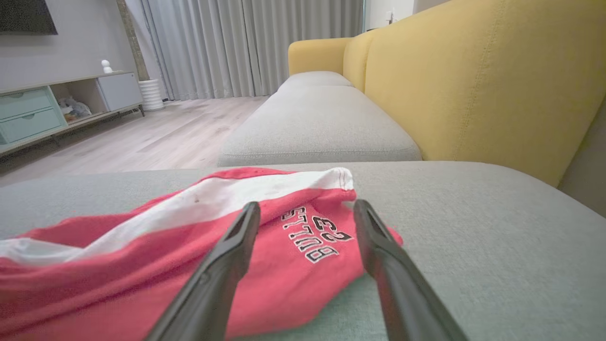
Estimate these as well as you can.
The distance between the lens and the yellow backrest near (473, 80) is 0.462 metres.
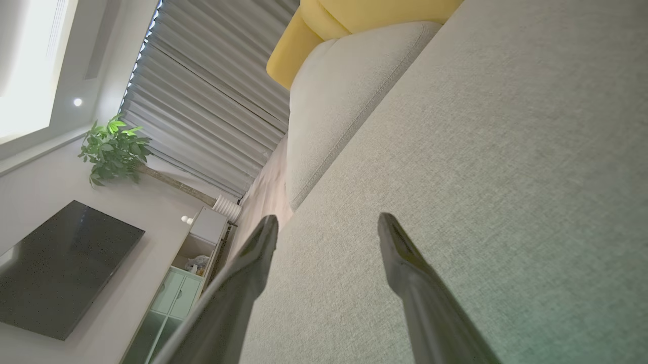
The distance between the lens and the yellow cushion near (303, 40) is 2.350 metres.
